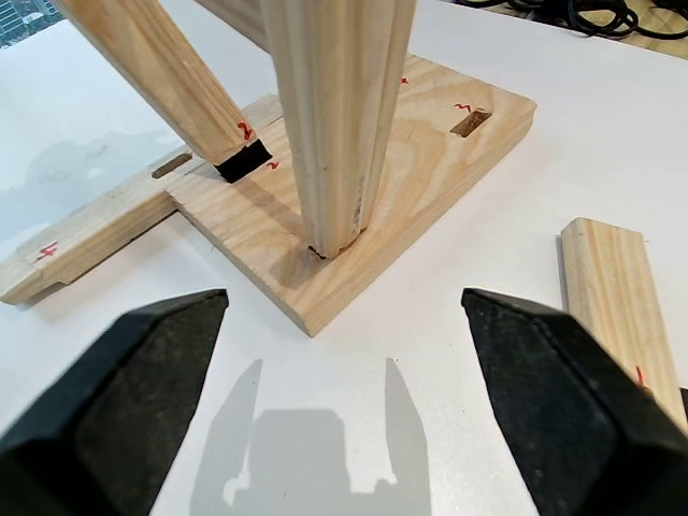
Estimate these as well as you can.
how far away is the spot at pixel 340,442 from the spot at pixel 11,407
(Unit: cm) Approximately 17.6 cm.
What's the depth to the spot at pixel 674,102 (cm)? Approximately 27.0 cm.
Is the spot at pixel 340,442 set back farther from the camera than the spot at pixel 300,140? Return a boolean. True
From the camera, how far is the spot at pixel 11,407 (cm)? Approximately 17.0 cm.
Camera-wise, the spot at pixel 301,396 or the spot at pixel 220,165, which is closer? The spot at pixel 301,396.
